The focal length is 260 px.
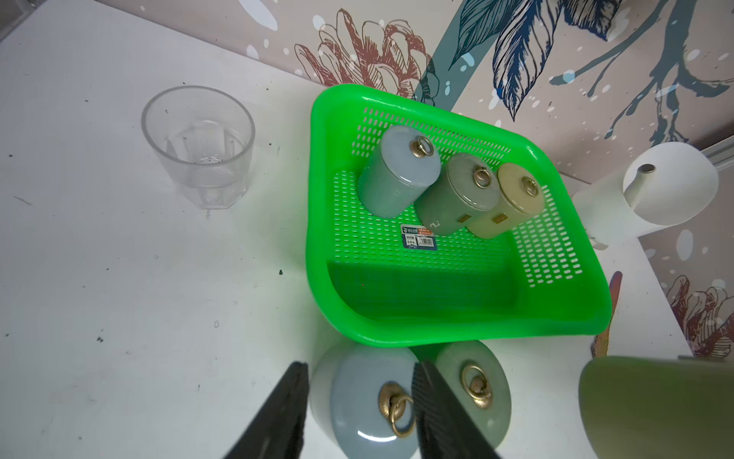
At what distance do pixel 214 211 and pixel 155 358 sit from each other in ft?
0.443

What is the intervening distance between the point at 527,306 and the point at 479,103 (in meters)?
0.345

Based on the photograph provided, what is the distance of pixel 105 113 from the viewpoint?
279 millimetres

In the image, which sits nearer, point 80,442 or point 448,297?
point 80,442

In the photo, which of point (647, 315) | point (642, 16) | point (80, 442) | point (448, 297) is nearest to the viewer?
point (80, 442)

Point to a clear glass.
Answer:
[198,146]

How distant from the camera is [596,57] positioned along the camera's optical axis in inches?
16.86

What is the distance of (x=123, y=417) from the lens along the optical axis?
194 mm

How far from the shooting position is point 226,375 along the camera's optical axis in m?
0.225

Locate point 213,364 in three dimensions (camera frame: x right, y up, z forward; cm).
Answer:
(-13.0, -11.5, 22.6)

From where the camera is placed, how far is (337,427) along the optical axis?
16.4 cm

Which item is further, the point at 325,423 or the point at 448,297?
the point at 448,297

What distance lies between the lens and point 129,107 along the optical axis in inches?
11.45

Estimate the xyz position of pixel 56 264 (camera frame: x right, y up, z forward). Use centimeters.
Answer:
(-25.7, -3.2, 21.5)

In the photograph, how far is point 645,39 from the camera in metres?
0.406

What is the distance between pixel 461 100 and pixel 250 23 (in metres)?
0.367

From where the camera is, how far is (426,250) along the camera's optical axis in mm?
354

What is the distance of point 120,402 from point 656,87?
862mm
